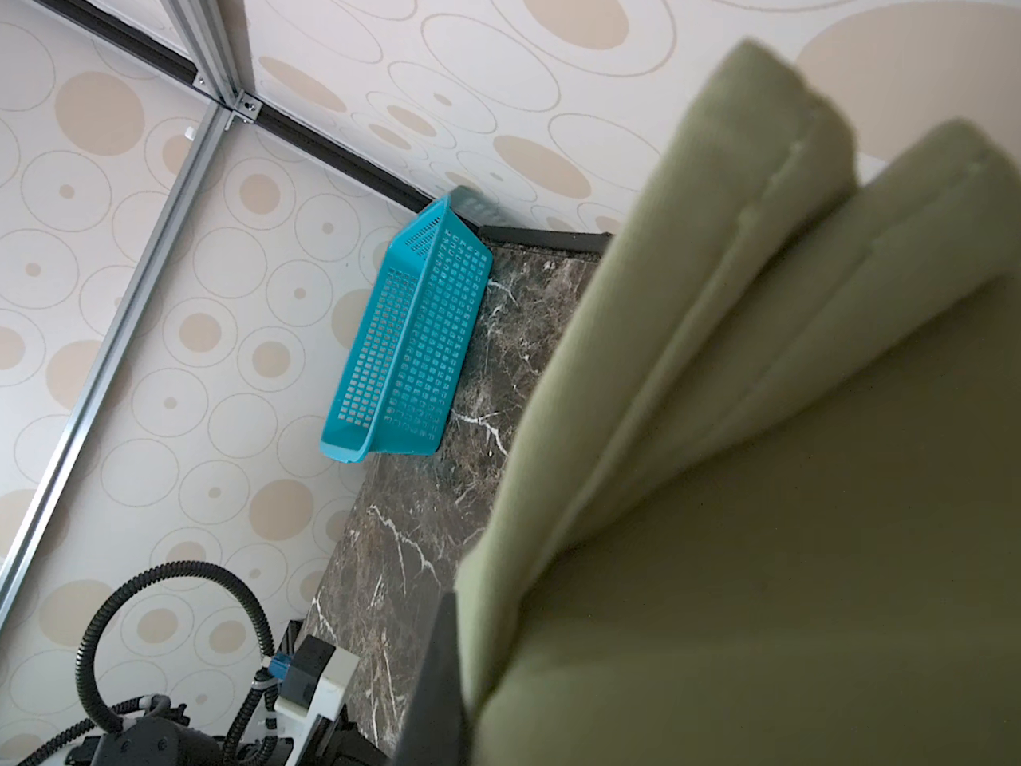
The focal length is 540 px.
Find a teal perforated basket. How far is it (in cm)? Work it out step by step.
Location: (395, 392)
Edges: (376, 450), (457, 217)
Apparent size = sqrt((457 - 376)**2 + (450 - 217)**2) = 247 px
True size ~ 30.0 cm
Distance from the camera = focal length * true size / apparent size = 540 * 30.0 / 247 = 65.6 cm
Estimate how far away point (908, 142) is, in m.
0.238
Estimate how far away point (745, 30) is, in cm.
22.2
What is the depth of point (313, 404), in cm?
92.1
